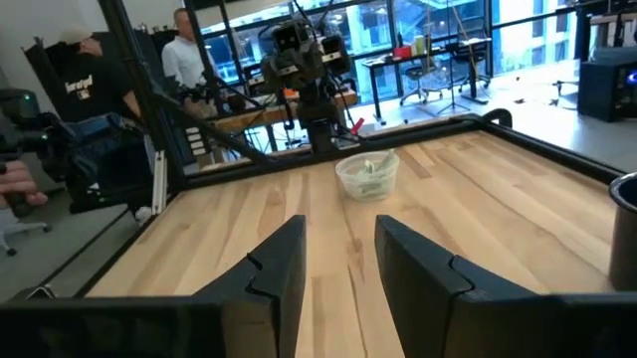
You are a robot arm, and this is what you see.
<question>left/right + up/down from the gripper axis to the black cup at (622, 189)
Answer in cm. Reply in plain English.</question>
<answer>The sideways and vertical offset from the gripper's axis to the black cup at (622, 189) is 24.8 cm to the right and 4.9 cm down.</answer>
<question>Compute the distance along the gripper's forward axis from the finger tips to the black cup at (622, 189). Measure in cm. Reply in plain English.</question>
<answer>Along where the gripper points, the separation between its tips and the black cup at (622, 189) is 15.5 cm.</answer>
